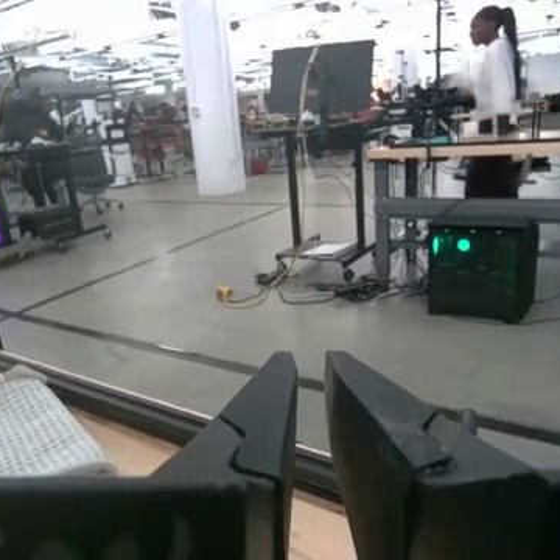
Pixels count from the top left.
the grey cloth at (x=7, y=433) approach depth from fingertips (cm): 23.8
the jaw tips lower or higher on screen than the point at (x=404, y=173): lower
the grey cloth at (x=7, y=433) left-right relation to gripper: left
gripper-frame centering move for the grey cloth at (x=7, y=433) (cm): 21.4 to the left and 19.9 down
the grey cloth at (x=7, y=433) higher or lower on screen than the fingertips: lower
